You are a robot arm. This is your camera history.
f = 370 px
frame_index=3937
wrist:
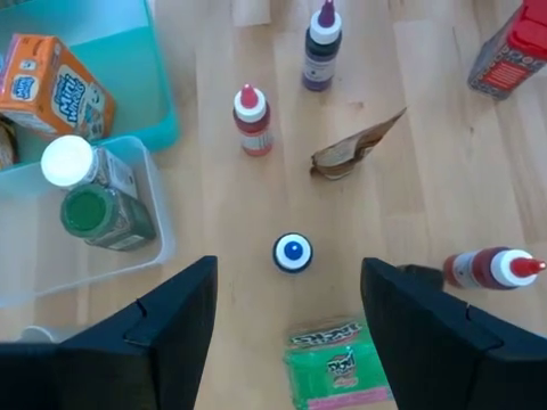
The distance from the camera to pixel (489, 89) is 408 millimeters.
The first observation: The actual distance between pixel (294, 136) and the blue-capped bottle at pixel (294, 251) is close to 170 millimeters.
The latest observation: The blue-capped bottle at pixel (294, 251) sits 288 millimeters from the camera.
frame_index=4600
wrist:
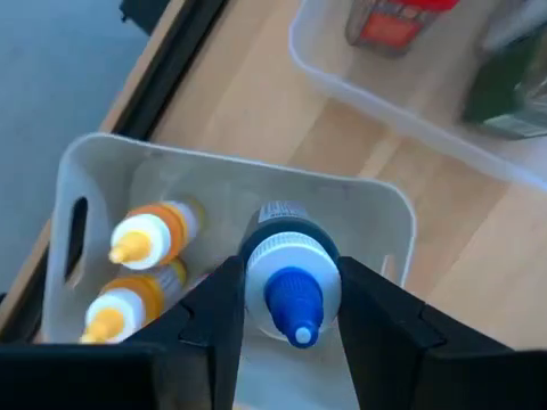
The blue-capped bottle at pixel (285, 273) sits 95 millimeters from the camera.
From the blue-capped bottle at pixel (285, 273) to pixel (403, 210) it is 122 millimeters.
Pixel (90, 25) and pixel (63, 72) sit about 165 millimeters from each other.
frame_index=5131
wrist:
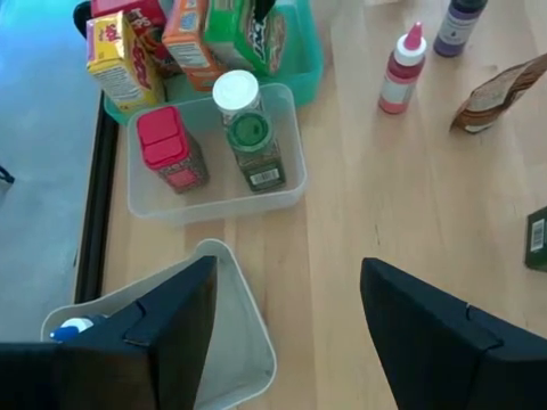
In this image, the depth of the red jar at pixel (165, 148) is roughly 369 millimeters.
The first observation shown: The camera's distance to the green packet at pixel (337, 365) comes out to 247 millimeters.
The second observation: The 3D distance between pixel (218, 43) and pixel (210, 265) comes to 165 millimeters.
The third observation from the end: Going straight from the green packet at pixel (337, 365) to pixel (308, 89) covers 298 millimeters.
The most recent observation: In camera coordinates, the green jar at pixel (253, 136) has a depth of 335 millimeters.
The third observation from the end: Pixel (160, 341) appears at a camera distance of 60 millimeters.
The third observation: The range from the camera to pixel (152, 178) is 447 millimeters.
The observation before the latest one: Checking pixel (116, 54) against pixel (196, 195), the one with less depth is pixel (196, 195).
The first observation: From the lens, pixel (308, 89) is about 425 millimeters away.
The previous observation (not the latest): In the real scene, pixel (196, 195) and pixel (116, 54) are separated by 1015 millimeters, point to point.
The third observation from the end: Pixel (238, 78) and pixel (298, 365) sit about 320 millimeters from each other.
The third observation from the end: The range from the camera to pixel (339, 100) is 422 millimeters.
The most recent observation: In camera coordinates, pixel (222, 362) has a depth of 373 millimeters.
